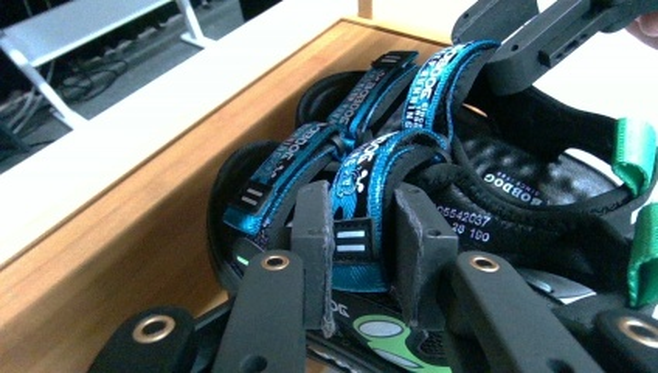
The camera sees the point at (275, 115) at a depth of 29 centimeters.
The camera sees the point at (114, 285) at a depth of 21 centimeters.
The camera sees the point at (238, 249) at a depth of 13 centimeters.
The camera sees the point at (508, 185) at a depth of 14 centimeters.
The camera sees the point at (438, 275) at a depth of 7 centimeters.
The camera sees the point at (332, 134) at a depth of 16 centimeters.
